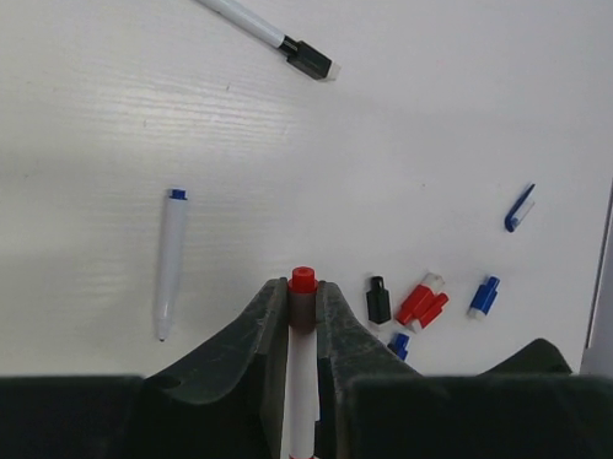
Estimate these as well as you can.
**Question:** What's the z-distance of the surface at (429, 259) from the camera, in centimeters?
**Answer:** 37.7 cm

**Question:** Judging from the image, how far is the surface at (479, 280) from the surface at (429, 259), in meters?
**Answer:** 0.069 m

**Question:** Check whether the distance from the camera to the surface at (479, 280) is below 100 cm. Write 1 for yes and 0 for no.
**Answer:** 1

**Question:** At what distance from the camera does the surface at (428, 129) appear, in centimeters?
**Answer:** 35.4 cm

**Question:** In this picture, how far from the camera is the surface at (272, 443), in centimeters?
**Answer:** 8.7 cm

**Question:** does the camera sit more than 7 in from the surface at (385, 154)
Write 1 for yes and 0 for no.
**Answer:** 1

